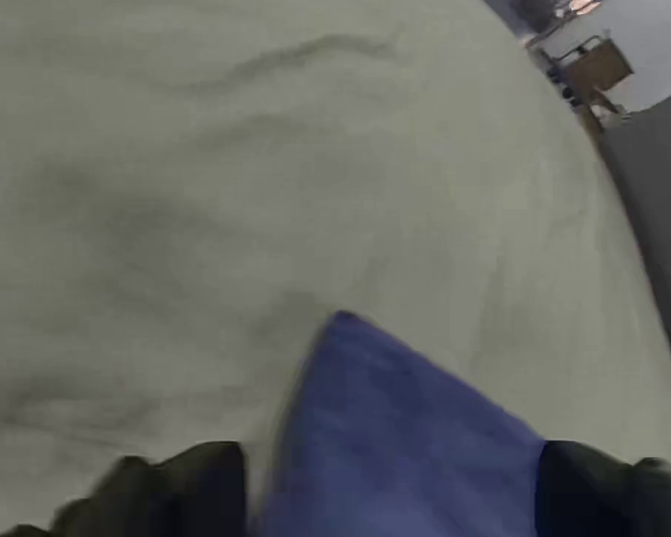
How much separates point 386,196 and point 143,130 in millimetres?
153

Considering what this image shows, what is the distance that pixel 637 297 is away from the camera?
72.0 cm

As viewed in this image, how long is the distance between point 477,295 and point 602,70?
19.270 feet

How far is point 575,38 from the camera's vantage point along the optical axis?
227.78 inches

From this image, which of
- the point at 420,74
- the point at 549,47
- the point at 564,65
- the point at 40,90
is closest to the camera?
the point at 40,90

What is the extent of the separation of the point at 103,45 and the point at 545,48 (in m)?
7.991

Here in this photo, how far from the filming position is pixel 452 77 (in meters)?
0.465

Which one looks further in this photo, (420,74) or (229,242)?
(420,74)

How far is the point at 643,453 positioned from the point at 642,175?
1024mm

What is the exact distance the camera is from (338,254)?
21.5cm

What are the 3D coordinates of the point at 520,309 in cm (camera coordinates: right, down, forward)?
(15.2, 3.5, 32.4)

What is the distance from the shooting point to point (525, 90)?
0.769 m

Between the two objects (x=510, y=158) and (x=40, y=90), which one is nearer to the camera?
(x=40, y=90)

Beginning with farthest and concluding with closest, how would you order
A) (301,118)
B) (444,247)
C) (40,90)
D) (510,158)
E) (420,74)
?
(510,158)
(420,74)
(444,247)
(301,118)
(40,90)

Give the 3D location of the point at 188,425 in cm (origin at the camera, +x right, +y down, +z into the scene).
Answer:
(-5.2, 5.4, 13.5)

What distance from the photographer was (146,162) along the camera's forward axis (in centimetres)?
16.5

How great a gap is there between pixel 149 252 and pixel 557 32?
7970mm

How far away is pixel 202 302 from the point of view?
0.158 metres

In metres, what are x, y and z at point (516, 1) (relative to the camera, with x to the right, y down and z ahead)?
(2.918, -4.501, 5.646)

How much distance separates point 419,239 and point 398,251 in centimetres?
2.6

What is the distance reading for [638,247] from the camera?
986 millimetres

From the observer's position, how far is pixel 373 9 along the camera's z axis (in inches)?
15.85

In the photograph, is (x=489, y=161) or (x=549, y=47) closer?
(x=489, y=161)
